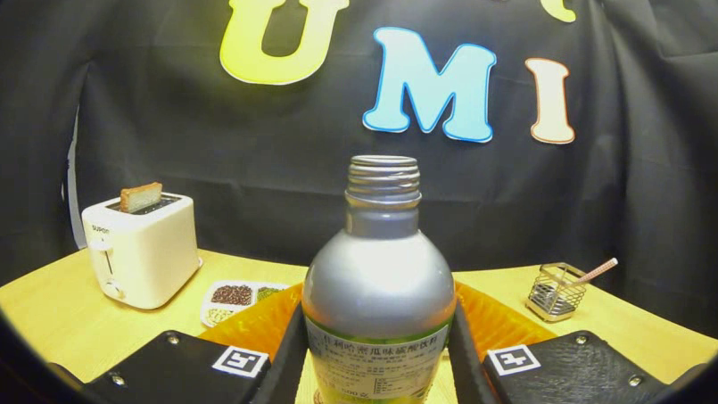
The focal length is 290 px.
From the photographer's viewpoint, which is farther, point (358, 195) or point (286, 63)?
point (286, 63)

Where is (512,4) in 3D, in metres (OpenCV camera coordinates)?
(0.465, -0.682, 0.600)

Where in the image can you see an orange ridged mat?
[500,325]

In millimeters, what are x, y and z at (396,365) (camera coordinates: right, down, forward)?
(13, 76, 99)

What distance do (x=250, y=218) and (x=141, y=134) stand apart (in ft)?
1.278

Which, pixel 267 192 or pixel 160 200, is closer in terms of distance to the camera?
pixel 160 200

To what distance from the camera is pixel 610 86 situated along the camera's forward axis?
0.667m

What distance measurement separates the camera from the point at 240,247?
657 mm

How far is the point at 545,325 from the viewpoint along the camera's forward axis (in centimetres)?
37.9

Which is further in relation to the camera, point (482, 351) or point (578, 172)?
point (578, 172)

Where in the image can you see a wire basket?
[555, 292]

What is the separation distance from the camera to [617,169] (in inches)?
27.45

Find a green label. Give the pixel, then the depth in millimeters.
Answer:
(378, 374), 101 millimeters

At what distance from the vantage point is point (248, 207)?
64.1cm

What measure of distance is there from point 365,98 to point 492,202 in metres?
0.435

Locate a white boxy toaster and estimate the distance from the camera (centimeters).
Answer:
(142, 250), 31.0 centimeters

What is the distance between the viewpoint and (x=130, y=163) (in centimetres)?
59.1

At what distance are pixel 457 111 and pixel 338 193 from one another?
35.8 centimetres

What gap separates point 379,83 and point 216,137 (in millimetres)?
404

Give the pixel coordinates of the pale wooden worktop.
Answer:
[60,322]

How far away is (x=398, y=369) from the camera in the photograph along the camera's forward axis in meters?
0.100

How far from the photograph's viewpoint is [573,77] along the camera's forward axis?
2.161ft
